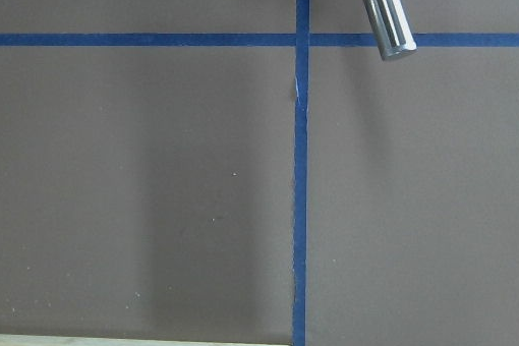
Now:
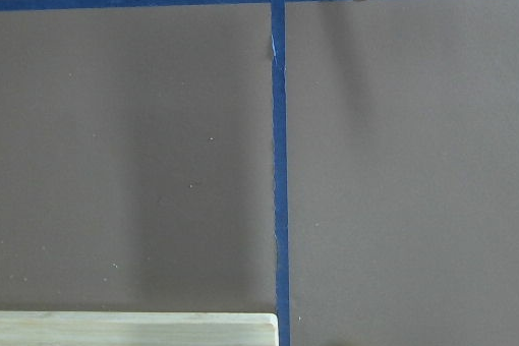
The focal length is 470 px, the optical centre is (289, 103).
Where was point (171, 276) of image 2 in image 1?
[191, 306]
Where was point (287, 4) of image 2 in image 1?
[311, 48]
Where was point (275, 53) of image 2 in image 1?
[298, 94]
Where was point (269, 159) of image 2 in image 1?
[289, 195]
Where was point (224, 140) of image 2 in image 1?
[247, 176]
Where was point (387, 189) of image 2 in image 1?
[402, 228]
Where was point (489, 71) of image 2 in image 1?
[503, 118]
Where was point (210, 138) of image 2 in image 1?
[233, 174]
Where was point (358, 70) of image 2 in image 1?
[378, 113]
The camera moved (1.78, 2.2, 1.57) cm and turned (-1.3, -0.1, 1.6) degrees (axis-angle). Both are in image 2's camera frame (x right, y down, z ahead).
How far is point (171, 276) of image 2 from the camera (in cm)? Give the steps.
In image 1: (191, 306)
Lens distortion: small
Without the rotation = (191, 306) rotated by (1.3, 0.1, -1.6) degrees = (198, 296)
Parallax in x = 198 − 171 = 27 px
Pixels from centre = 198 − 289 = -91 px
Depth = (focal length × move right − pixels from centre × move ahead) / parallax = (470 × 1.78 − (-91) × 1.57) / 27 = (836.6 − (-142.87)) / 27 = 979.47 / 27 = 36.3 cm
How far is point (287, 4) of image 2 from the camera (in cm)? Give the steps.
In image 1: (311, 48)
Lens distortion: small
Without the rotation = (311, 48) rotated by (1.3, 0.1, -1.6) degrees = (310, 37)
Parallax in y = 37 − 4 = 33 px
Pixels from centre = 37 − 103 = -66 px
Depth = (focal length × move down − pixels from centre × move ahead) / parallax = (470 × 2.2 − (-66) × 1.57) / 33 = (1034 − (-103.62)) / 33 = 1137.62 / 33 = 34.5 cm
